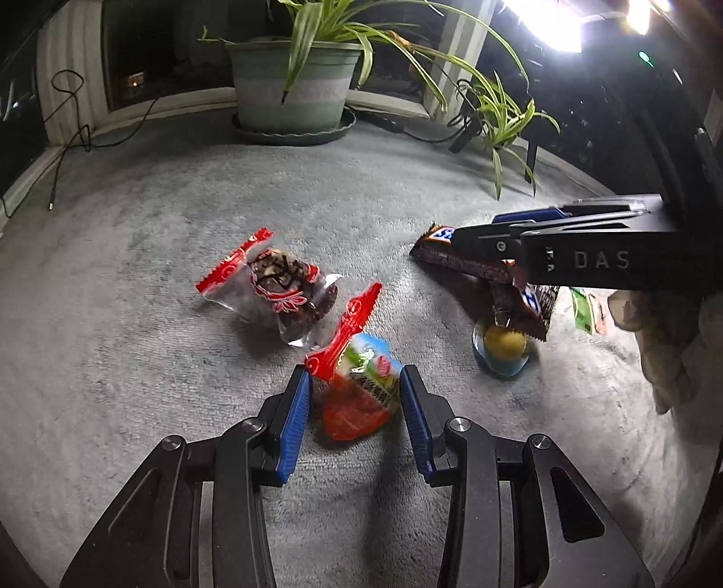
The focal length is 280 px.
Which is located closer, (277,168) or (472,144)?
(277,168)

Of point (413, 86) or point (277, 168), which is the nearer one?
point (277, 168)

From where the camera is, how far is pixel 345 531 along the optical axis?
8.7 centimetres

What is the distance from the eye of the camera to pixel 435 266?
18.2 centimetres

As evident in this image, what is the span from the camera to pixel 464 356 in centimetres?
14.6

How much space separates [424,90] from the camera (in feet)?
1.182

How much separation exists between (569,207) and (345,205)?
6.30 inches

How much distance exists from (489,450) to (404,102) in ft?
1.584

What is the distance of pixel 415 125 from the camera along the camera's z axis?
344mm

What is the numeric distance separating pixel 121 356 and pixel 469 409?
189 millimetres

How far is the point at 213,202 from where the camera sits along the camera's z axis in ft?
0.610

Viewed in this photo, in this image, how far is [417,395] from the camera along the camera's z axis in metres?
0.095

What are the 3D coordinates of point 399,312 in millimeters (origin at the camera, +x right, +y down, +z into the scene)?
(24, 7, 156)

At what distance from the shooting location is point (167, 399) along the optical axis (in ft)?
0.344

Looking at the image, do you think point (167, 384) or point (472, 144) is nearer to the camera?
point (167, 384)

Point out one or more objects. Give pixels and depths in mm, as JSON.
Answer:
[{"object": "orange jelly cup", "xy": [362, 391], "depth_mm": 110}]

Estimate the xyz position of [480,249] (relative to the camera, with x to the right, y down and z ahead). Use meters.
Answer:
(0.064, -0.026, 0.134)

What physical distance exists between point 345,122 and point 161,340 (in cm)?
29.6
